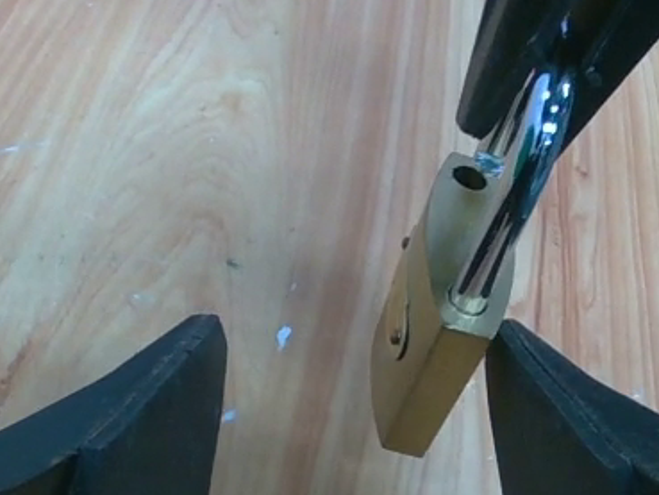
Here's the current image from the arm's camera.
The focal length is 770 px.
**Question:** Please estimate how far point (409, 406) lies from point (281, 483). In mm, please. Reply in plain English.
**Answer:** Measured point to point, point (409, 406) and point (281, 483) are 56 mm apart.

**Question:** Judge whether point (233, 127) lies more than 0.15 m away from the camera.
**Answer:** Yes

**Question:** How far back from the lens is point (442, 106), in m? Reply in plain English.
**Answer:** Relative to the camera, point (442, 106) sits at a depth of 0.260 m.

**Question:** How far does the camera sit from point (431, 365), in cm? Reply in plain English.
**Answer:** From the viewpoint of this photo, point (431, 365) is 13.1 cm away.

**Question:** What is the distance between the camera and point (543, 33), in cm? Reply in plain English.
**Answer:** Point (543, 33) sits 10.6 cm from the camera.

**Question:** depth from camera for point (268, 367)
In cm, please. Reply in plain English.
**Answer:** Point (268, 367) appears at a camera distance of 19.9 cm.

